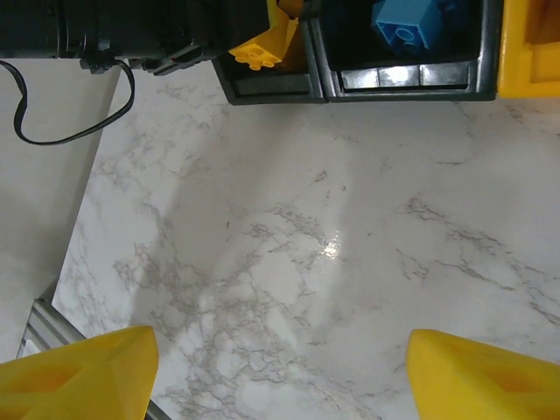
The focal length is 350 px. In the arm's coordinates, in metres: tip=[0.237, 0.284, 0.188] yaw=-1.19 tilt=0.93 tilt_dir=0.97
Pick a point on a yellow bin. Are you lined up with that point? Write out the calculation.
Yellow bin: pixel (529, 57)
Going straight down, the gripper lands at: (440, 330)
Gap right in the picture ≈ 0.076 m
Gap up in the picture ≈ 0.141 m
Picture right, in the arm's axes = (cos(yaw), sin(yaw)) = (cos(-1.19), sin(-1.19)) = (0.372, -0.928)
Picture up, in the arm's axes = (-sin(yaw), cos(yaw)) = (0.928, 0.372)
Move = gap right × picture right + gap up × picture up = 0.076 × (0.372, -0.928) + 0.141 × (0.928, 0.372) = (0.159, -0.018) m
New position = tip + move = (0.237, 0.284) + (0.159, -0.018) = (0.396, 0.266) m
Distance to move = √(0.159² + (-0.018)²) = 0.160 m
Lined up (within 0.02 m)? 0.160 ≥ 0.02, so no
